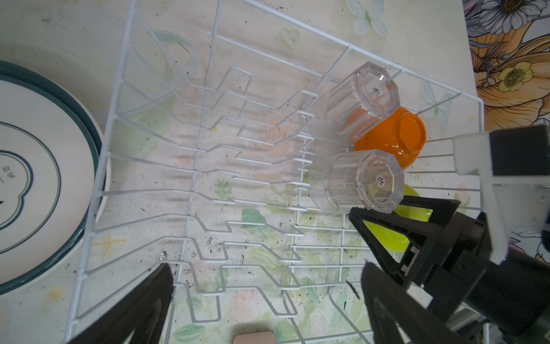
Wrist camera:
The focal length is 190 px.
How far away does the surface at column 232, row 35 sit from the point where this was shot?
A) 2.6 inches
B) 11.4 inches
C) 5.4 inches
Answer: B
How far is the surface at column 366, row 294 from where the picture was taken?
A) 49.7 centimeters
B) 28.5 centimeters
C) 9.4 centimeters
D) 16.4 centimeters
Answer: C
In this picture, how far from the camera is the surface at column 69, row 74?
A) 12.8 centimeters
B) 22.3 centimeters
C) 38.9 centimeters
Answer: B
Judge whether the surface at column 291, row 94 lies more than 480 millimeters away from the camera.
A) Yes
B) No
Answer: B
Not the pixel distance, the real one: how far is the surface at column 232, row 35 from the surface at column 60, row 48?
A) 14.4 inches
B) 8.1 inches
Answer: B
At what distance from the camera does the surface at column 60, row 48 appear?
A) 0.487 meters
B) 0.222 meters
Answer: B
